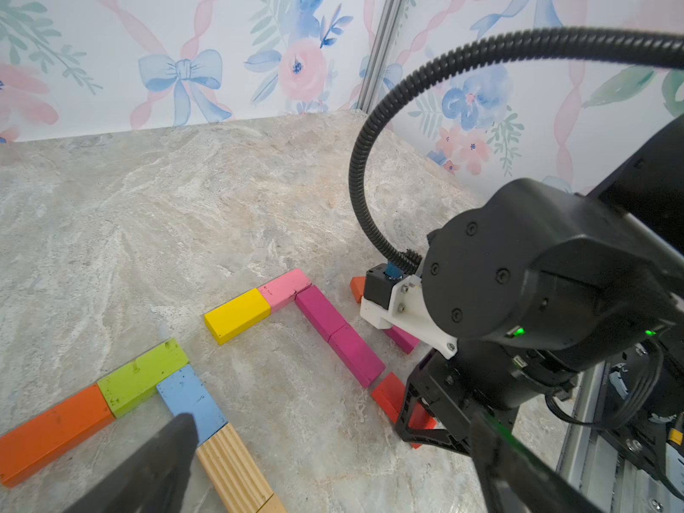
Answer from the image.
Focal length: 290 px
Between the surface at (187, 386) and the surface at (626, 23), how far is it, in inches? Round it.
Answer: 30 inches
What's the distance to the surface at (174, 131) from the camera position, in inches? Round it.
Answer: 19 inches
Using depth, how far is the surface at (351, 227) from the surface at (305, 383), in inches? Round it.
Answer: 9 inches
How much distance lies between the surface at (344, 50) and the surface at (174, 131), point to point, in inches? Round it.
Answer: 17 inches
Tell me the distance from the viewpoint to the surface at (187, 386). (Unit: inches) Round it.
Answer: 9 inches
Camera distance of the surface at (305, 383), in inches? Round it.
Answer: 11 inches
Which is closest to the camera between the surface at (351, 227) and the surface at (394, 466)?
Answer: The surface at (394, 466)
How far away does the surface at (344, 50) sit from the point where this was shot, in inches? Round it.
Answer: 26 inches
